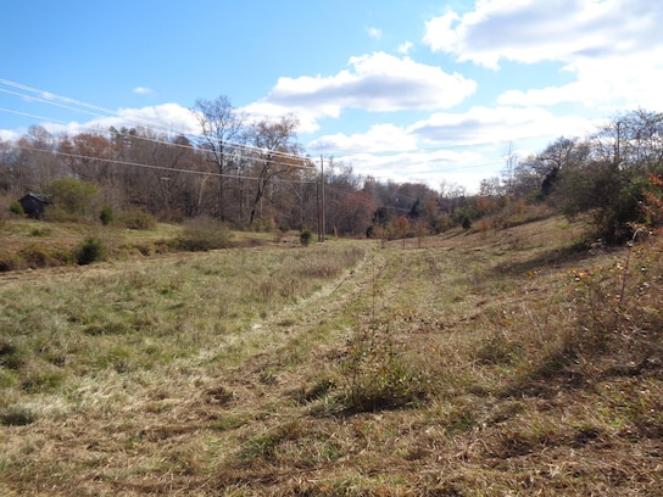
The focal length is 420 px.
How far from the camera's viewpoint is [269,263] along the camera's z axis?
1980 cm

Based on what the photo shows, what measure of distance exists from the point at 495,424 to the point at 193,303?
353 inches

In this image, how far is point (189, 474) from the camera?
3.86 metres

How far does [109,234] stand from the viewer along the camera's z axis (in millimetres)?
26241

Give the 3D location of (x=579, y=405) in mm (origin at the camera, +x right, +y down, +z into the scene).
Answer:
(2147, 1358, 3546)

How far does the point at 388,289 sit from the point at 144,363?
951 centimetres

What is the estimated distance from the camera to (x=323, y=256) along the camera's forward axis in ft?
71.9

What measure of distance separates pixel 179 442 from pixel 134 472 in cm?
67

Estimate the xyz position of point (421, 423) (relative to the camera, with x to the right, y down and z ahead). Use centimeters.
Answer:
(89, 174, 407)

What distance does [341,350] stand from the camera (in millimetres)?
7513

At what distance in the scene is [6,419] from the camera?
16.9 ft

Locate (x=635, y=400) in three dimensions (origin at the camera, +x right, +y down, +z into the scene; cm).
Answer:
(250, 125, 337)

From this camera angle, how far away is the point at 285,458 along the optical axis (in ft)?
12.6

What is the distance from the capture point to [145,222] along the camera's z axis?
35561 mm

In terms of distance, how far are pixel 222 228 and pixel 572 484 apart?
3125 cm

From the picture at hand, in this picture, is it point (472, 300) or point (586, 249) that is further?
point (586, 249)

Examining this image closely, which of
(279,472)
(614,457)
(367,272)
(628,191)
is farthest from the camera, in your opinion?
(367,272)

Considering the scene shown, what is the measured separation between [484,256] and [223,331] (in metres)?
17.2

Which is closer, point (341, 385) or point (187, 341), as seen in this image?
point (341, 385)

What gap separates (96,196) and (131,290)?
29233 mm

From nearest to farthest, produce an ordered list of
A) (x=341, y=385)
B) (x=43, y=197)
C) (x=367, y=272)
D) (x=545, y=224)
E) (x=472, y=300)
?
(x=341, y=385) < (x=472, y=300) < (x=367, y=272) < (x=545, y=224) < (x=43, y=197)

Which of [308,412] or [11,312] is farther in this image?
[11,312]

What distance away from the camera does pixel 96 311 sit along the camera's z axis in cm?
958
